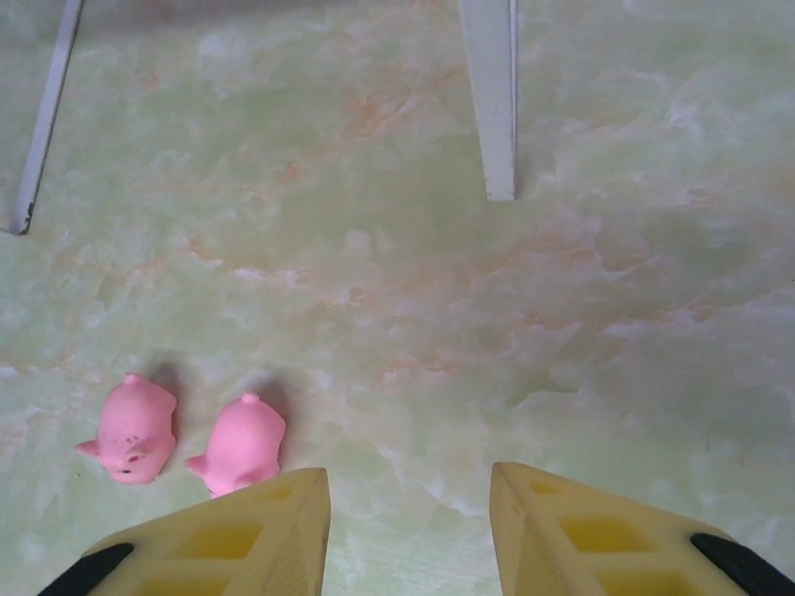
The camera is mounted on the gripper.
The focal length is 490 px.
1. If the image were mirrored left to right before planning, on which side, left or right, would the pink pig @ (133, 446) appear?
right
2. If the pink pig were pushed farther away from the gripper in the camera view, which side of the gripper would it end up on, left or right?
left
